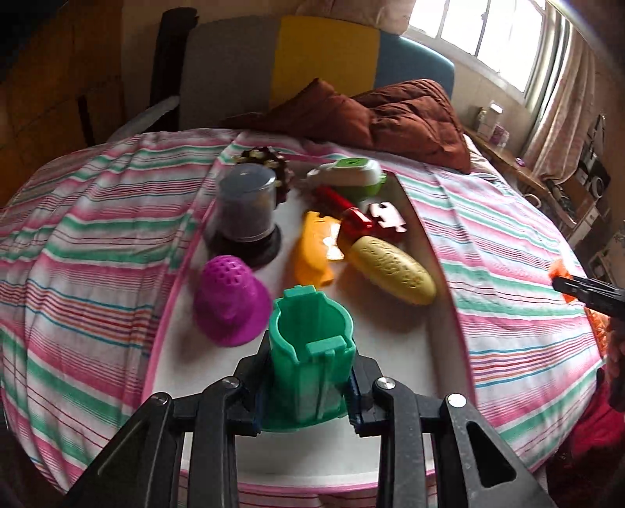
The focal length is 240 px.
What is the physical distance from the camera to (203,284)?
128 mm

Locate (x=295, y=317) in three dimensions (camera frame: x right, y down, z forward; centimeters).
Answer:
(-0.5, 1.8, 9.8)

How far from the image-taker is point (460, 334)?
0.448 ft

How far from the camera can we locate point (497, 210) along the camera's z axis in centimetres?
36.9

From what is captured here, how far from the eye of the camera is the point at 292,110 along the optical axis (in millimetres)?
324

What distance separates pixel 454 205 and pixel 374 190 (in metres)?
0.19

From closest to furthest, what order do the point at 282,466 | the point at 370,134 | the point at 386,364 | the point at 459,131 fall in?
the point at 282,466 < the point at 386,364 < the point at 370,134 < the point at 459,131

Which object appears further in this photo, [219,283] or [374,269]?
[374,269]

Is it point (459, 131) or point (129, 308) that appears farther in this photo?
point (459, 131)

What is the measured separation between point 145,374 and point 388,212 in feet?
0.83

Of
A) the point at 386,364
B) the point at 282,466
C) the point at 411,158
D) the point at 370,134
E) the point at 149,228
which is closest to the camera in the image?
the point at 282,466

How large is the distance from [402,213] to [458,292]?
101mm

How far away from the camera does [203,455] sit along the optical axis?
0.141 ft

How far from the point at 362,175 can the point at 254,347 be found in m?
0.18

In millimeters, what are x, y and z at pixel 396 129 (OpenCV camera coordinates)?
(162, -261, 358)

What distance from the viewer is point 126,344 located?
0.13m

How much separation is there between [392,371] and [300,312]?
0.09m

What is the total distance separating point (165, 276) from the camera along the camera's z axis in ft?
0.54

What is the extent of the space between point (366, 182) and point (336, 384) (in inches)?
7.60

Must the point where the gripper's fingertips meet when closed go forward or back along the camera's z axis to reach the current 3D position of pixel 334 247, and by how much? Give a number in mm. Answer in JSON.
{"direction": "forward", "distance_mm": 43}

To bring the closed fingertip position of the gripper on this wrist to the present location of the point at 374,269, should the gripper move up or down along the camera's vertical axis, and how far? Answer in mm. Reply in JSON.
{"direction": "up", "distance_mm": 38}

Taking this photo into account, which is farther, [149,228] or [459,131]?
[459,131]

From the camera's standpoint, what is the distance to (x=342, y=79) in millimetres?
672

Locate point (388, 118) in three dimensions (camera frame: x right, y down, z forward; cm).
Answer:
(16.3, -31.1, 39.0)

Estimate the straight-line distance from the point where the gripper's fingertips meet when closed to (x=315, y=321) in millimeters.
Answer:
34

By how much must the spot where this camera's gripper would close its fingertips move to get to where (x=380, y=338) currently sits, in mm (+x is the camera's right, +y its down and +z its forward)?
(52, 12, 30)

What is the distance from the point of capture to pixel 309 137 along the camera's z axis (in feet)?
1.20
